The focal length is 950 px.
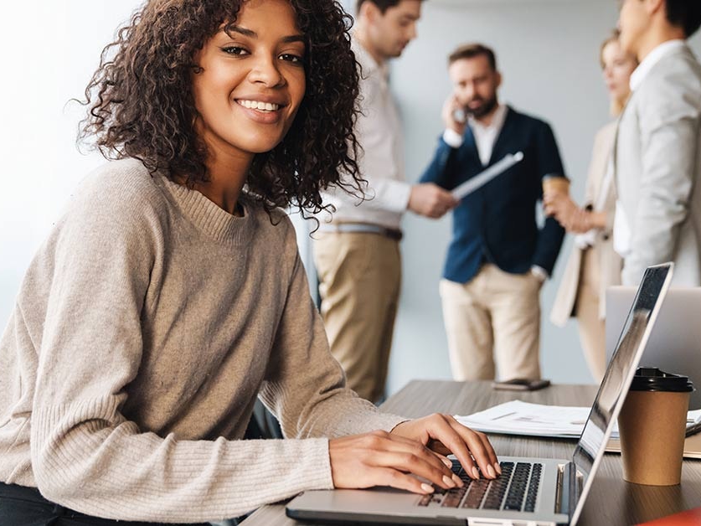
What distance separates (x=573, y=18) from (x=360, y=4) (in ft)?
8.63

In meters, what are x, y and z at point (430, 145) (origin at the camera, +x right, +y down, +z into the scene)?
(0.46, -0.69, 5.55)

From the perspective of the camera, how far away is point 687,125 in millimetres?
2497

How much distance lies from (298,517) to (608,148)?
2903mm

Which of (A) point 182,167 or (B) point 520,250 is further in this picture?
(B) point 520,250

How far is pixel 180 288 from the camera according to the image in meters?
1.17

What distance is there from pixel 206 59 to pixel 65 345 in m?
0.48

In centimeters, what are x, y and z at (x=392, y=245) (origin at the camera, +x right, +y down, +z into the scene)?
(14, -6, 327)

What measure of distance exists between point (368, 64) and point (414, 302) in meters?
2.65

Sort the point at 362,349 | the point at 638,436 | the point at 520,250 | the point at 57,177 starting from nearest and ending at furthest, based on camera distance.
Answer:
the point at 638,436 → the point at 57,177 → the point at 362,349 → the point at 520,250

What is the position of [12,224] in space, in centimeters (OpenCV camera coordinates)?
(-66, -8, 186)

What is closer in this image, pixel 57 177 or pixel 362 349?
pixel 57 177

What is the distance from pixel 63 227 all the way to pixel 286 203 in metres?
0.47

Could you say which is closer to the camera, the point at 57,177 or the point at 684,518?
the point at 684,518

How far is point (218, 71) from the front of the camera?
1.30m

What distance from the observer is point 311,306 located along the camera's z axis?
1475 mm

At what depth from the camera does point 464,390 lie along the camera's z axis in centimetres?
181

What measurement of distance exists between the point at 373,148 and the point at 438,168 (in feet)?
2.43

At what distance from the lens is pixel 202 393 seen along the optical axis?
4.12 feet

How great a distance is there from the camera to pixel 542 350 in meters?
5.51

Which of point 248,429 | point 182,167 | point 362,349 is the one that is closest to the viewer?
point 182,167

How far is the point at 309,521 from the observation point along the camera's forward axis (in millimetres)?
869

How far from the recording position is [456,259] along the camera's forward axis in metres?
3.80
